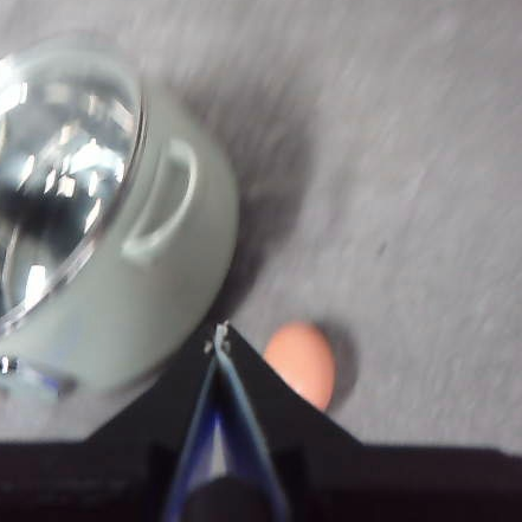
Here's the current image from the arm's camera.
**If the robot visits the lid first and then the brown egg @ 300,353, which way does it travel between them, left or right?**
Right

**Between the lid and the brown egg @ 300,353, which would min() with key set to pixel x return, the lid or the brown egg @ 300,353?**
The lid

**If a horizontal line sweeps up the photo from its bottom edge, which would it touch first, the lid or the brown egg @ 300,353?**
The brown egg

